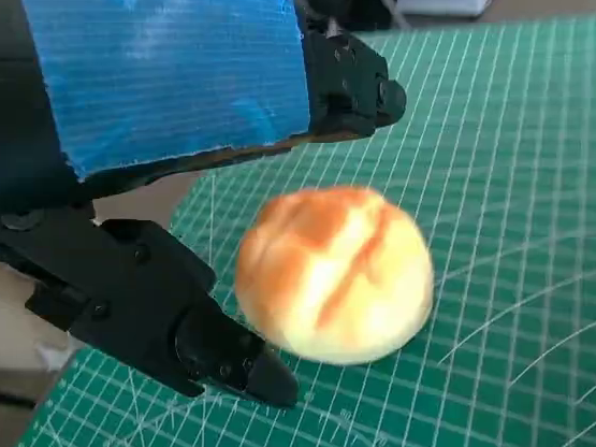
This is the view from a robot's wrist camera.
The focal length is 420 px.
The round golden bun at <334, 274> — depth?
Maybe 14.6 centimeters.
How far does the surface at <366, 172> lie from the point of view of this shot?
About 23.4 centimeters.
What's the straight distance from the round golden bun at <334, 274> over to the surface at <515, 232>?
~9.2 centimeters
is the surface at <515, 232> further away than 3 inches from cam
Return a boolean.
True
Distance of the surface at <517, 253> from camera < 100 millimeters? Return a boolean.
False
